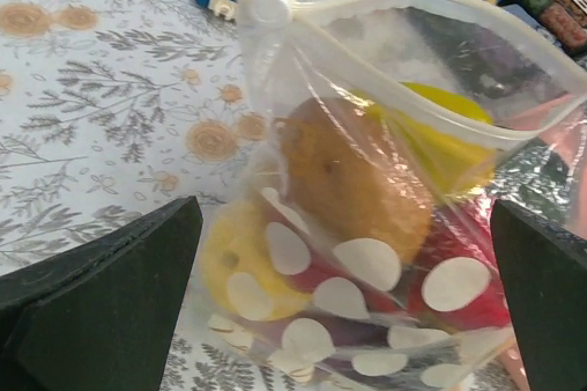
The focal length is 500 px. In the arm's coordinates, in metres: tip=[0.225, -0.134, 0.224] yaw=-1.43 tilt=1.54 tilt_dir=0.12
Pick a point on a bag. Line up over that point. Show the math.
Bag: at (403, 327)
Spot straight below the gripper: (216, 377)
Offset right in the image ≈ 0.057 m
Offset up in the image ≈ -0.006 m, ignoring height (the point only appears above the landing spot because of the viewpoint)
Image right, in the arm's axes = (cos(yaw), sin(yaw)) = (cos(-1.43), sin(-1.43)) = (0.140, -0.990)
Image up, in the arm's axes = (-sin(yaw), cos(yaw)) = (0.990, 0.140)
Move = offset right · image right + offset up · image up = 0.057 · (0.140, -0.990) + (-0.006) · (0.990, 0.140) = (0.002, -0.057) m
Goal = tip + move = (0.225, -0.134) + (0.002, -0.057) = (0.227, -0.191) m
Distance to move = √(0.002² + (-0.057)²) = 0.057 m
Lined up to begin with (within 0.02 m)? 0.057 ≥ 0.02, so no
